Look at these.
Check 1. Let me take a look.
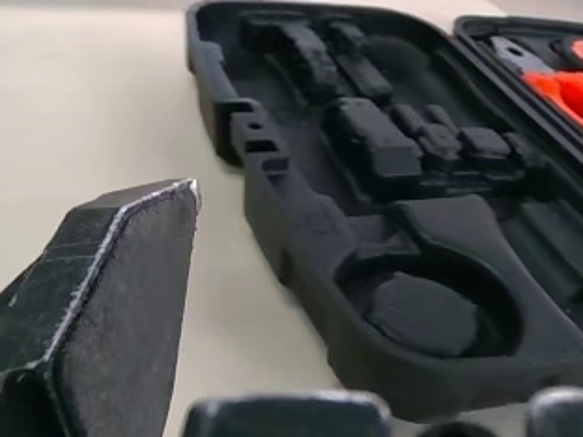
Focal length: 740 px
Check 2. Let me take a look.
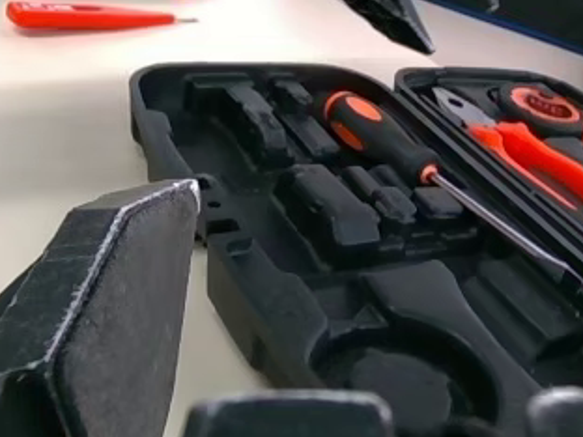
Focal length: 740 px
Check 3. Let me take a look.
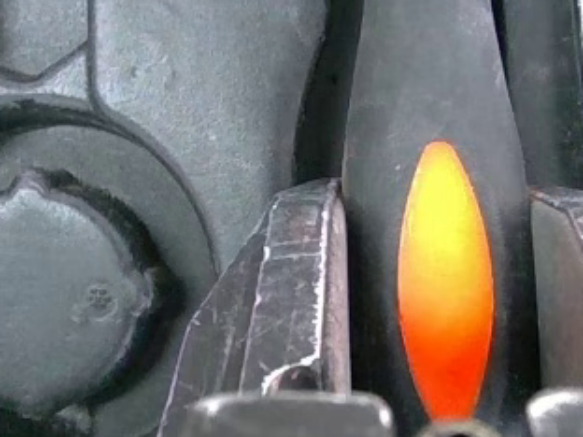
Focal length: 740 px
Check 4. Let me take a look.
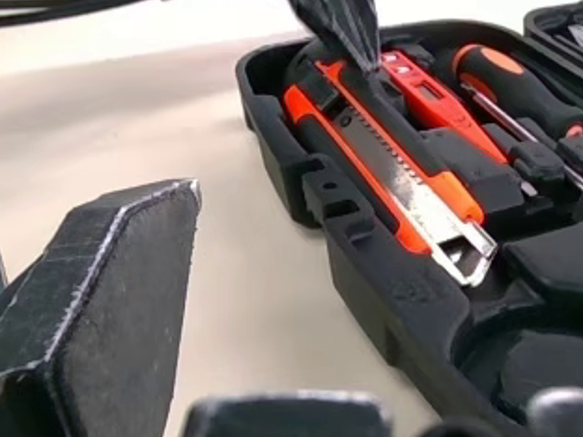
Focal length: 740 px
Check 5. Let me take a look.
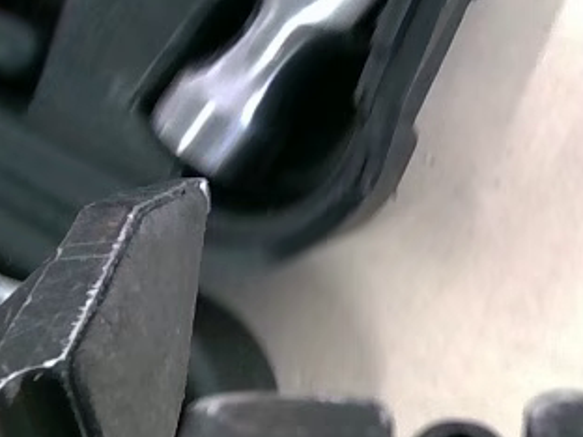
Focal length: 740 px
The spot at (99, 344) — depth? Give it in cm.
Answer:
6.7 centimeters.
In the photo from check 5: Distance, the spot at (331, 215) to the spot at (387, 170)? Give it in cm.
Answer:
1.3 centimeters.
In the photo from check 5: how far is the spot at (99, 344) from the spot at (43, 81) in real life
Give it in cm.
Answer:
9.6 centimeters.
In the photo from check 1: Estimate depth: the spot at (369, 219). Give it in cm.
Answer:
25.3 centimeters.
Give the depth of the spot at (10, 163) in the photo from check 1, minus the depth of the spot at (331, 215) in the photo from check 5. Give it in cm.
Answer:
13.8 centimeters.
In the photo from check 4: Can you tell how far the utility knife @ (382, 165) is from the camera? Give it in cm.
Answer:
24.7 centimeters.
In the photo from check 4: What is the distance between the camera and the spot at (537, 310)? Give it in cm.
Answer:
19.7 centimeters.
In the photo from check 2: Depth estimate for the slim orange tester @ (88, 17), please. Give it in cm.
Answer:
44.1 centimeters.
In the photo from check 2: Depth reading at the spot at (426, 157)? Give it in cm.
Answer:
31.7 centimeters.
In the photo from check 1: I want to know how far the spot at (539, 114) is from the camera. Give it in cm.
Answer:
30.3 centimeters.
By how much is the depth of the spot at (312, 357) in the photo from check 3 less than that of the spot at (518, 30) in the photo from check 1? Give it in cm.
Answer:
34.4 centimeters.
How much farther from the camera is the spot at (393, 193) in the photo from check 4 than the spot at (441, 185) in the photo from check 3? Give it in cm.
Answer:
15.1 centimeters.
